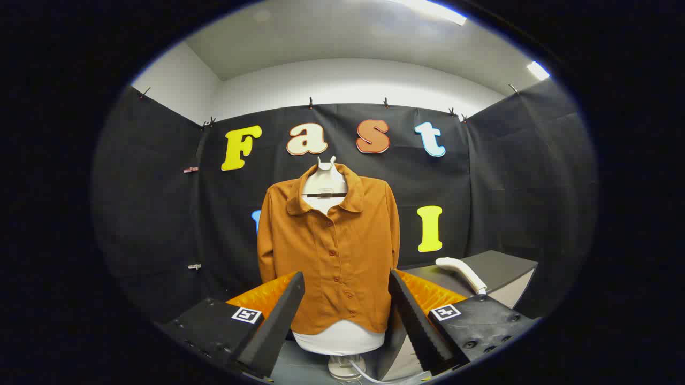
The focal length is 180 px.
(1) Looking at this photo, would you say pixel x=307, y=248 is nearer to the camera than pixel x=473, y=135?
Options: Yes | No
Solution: Yes
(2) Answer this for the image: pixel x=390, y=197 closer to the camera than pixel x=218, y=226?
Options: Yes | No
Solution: Yes
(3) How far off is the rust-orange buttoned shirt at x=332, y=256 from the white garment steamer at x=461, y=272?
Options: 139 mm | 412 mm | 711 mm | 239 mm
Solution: 412 mm
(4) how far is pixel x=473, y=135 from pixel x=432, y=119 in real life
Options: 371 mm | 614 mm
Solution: 371 mm
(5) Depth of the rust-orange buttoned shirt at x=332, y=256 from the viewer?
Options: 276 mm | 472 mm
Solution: 472 mm
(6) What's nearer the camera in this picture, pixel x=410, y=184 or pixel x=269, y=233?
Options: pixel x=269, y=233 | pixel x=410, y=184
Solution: pixel x=269, y=233
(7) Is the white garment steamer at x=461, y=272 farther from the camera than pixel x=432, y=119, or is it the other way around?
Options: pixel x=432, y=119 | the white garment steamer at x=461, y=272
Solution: pixel x=432, y=119
